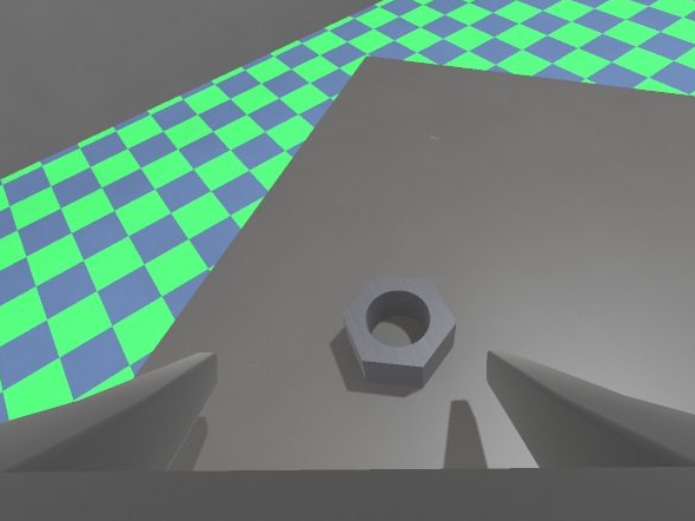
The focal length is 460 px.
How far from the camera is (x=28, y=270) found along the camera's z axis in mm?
246

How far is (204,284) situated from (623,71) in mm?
282

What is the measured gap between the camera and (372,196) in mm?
248

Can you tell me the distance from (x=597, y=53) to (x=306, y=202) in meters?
0.220

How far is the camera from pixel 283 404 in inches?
7.27

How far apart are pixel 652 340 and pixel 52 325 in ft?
0.869

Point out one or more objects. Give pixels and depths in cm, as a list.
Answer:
- nut [399, 303]: 19.4 cm

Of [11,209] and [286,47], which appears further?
[286,47]

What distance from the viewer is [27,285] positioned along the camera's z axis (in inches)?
9.45

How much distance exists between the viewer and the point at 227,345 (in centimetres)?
20.4

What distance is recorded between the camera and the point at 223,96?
1.066 ft

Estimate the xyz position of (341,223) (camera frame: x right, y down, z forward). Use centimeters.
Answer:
(-0.3, -1.9, 23.9)

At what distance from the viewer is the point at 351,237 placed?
9.15 inches

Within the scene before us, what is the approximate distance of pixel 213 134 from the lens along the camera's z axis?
299mm

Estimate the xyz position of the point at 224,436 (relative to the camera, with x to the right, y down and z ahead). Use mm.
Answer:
(-48, 68, 180)

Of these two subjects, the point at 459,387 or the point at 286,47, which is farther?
the point at 286,47

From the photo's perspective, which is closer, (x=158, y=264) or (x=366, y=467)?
(x=366, y=467)

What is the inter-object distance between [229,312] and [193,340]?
0.063 feet
